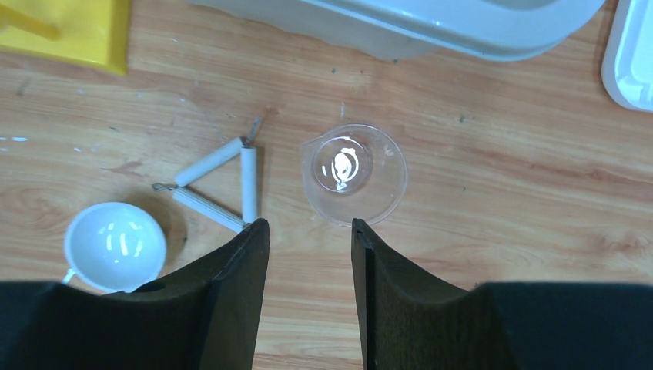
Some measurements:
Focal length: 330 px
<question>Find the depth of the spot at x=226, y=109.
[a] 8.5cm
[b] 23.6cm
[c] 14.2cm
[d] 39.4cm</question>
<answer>b</answer>
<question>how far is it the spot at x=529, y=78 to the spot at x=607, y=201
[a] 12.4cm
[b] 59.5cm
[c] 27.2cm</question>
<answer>a</answer>
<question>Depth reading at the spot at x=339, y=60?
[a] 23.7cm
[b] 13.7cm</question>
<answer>a</answer>
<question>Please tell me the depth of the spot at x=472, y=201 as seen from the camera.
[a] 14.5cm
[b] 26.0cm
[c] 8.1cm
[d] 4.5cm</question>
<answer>b</answer>
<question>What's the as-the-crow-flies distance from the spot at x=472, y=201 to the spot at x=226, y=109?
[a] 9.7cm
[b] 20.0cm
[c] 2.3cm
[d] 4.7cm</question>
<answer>b</answer>
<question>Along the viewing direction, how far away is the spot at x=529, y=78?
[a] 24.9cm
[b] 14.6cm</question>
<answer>a</answer>
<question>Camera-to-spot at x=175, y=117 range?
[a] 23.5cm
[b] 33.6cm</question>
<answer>a</answer>
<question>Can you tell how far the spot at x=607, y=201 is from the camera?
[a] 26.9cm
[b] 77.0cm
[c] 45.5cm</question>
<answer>a</answer>
